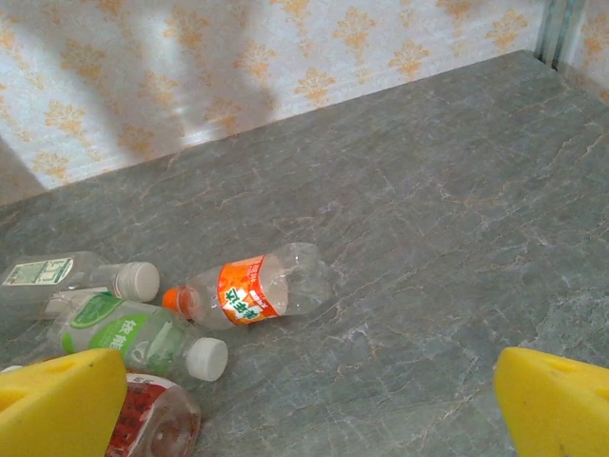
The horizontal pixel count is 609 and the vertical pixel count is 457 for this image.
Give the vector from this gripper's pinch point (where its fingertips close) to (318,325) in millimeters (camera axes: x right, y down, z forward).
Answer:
(9, 53, 236)

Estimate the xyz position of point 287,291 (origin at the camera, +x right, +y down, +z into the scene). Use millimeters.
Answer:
(-17, 54, 303)

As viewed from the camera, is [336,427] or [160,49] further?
[160,49]

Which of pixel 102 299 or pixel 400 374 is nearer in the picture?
pixel 400 374

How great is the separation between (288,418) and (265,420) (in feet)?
0.060

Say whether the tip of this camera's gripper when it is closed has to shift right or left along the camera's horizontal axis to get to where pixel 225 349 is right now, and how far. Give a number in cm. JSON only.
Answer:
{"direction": "left", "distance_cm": 6.8}

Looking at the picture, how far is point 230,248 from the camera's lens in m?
0.417

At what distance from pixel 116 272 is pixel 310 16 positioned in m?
0.390

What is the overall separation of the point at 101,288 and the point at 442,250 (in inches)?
12.98

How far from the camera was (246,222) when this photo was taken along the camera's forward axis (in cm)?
43.8

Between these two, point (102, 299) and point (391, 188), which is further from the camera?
point (391, 188)

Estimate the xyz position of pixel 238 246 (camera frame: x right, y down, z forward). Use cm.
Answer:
(-7.8, 2.3, 41.6)

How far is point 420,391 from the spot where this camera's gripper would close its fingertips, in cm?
21.7

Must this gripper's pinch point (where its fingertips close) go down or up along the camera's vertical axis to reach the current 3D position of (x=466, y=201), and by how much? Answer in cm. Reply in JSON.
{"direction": "up", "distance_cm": 6.0}

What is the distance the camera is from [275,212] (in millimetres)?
438

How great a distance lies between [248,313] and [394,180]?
0.227m

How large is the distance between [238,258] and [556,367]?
0.351 m

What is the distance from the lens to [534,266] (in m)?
0.319

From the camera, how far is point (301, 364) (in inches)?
12.16

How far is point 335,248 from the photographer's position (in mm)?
381

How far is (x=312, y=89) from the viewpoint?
21.70 inches

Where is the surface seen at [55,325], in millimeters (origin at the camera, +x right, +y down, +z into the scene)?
(-222, 88, 323)

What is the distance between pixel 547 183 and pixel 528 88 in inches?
7.20

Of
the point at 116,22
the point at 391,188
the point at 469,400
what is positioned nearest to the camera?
the point at 469,400

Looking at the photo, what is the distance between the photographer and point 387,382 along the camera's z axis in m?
0.284

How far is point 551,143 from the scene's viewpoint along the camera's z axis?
411 millimetres

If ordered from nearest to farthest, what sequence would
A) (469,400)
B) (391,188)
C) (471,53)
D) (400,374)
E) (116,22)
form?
(469,400)
(400,374)
(391,188)
(116,22)
(471,53)
